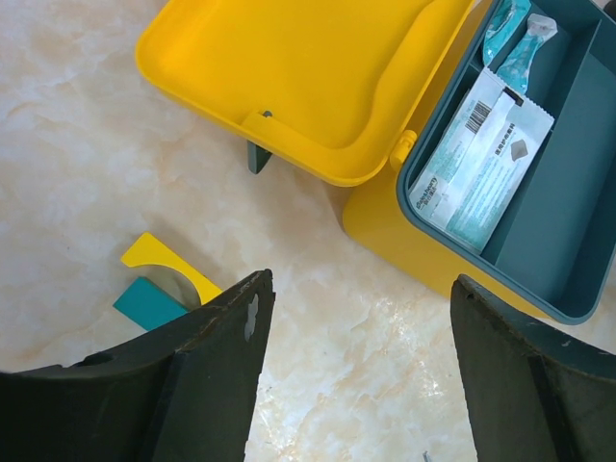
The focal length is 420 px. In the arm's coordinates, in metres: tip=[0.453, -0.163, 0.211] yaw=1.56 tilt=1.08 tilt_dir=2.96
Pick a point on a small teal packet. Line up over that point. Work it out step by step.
Small teal packet: at (505, 24)
Spot straight below the gripper: (282, 296)
Gap right in the image ≈ 0.130 m
Gap up in the image ≈ 0.185 m
Image right, in the arm's axes = (cos(yaw), sin(yaw)) = (cos(1.56), sin(1.56)) = (0.011, 1.000)
Image up, in the arm's axes = (-sin(yaw), cos(yaw)) = (-1.000, 0.011)
Move = gap right * image right + gap up * image up = 0.130 * (0.011, 1.000) + 0.185 * (-1.000, 0.011) = (-0.184, 0.132) m
Goal = tip + move = (0.453, -0.163) + (-0.184, 0.132) = (0.269, -0.031) m
Distance to move = sqrt((-0.184)^2 + 0.132^2) = 0.226 m
Lined up before the move (within 0.02 m)? 0.226 >= 0.02, so no
